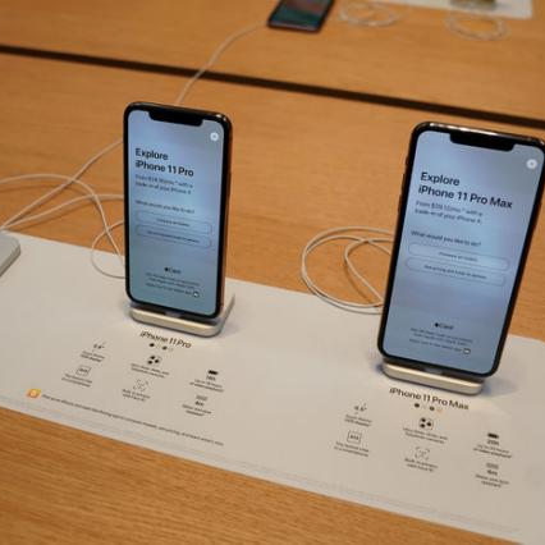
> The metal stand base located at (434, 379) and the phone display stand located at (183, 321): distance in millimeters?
182 millimetres
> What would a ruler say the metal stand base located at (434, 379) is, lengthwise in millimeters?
69 millimetres
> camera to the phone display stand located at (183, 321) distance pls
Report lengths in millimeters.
728 millimetres
